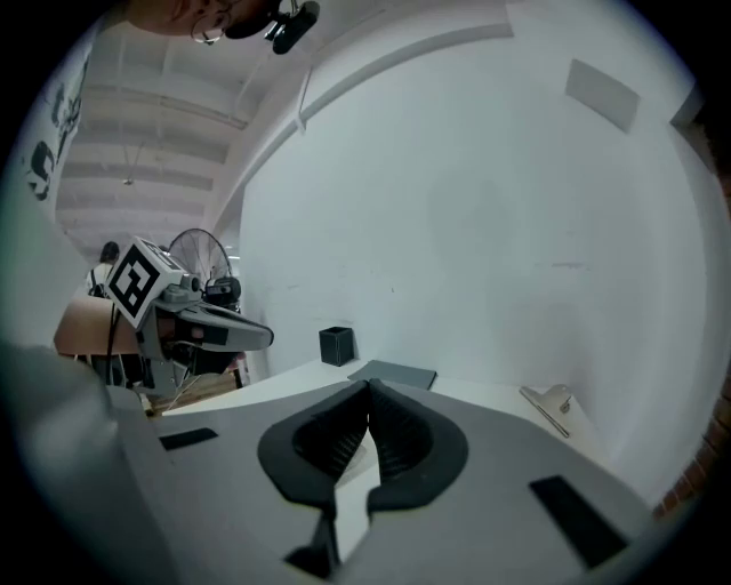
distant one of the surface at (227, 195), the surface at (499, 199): surface at (227, 195)
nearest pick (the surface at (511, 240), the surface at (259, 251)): surface at (511, 240)
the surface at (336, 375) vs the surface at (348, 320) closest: surface at (336, 375)
